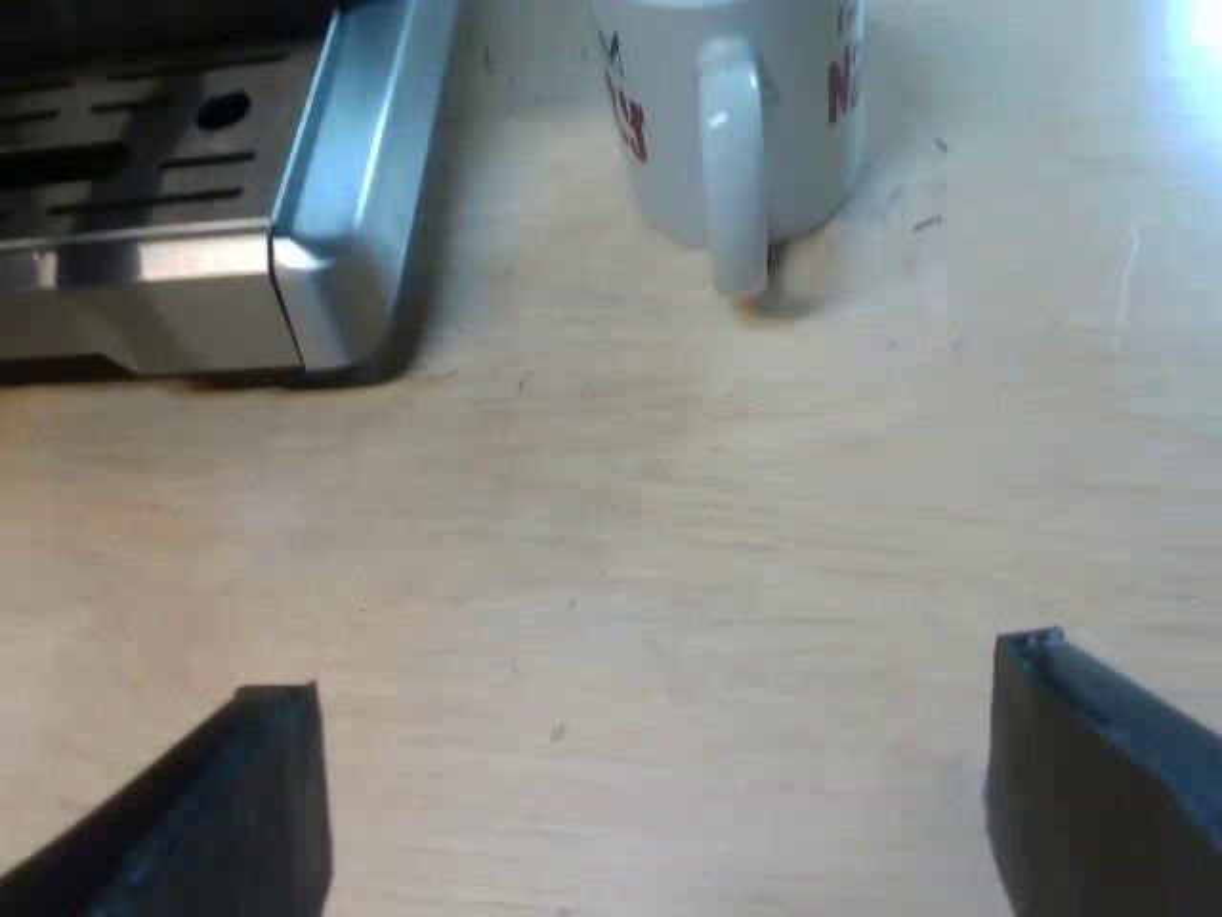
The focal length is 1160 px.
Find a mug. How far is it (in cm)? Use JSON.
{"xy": [736, 115], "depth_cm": 31.1}
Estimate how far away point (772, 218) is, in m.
0.374
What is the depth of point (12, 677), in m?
0.340
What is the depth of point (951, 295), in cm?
36.2
